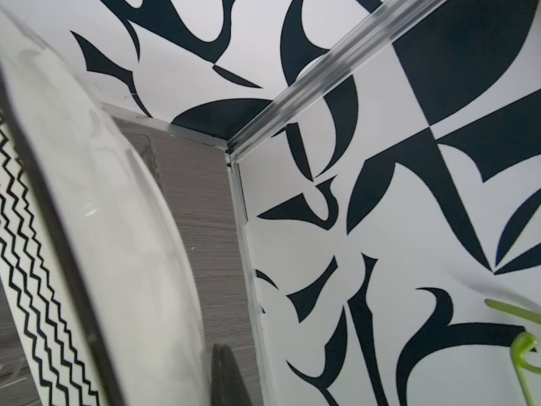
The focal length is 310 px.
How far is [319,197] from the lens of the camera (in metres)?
0.516

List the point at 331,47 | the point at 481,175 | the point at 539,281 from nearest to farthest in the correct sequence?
the point at 539,281 < the point at 481,175 < the point at 331,47

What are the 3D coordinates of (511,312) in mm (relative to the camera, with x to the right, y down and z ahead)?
(209, 90, 335)

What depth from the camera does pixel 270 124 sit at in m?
0.566

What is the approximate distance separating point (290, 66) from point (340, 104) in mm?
98

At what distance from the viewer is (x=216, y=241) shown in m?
0.490

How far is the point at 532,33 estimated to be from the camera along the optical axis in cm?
37.1

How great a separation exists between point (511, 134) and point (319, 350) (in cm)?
33.9

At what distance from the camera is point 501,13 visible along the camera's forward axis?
0.391 m

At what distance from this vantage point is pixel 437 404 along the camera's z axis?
1.274 ft

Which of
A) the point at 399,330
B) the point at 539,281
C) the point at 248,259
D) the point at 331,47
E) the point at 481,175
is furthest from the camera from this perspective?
the point at 248,259

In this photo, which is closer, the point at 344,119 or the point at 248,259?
the point at 344,119

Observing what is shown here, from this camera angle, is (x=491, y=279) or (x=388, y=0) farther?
(x=388, y=0)

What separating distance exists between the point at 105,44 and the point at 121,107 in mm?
110

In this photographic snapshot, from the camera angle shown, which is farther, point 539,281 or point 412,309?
point 412,309

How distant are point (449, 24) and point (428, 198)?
0.658 feet

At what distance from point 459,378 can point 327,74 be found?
38.9cm

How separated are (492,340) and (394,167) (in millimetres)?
195

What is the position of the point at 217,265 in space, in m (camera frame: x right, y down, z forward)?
(-0.087, 0.091, 0.475)

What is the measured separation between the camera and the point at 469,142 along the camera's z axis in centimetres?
39.4

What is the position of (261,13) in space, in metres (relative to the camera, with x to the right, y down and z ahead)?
(-0.015, -0.232, 0.396)

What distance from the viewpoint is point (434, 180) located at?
412 mm

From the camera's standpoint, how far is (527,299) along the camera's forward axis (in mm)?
352
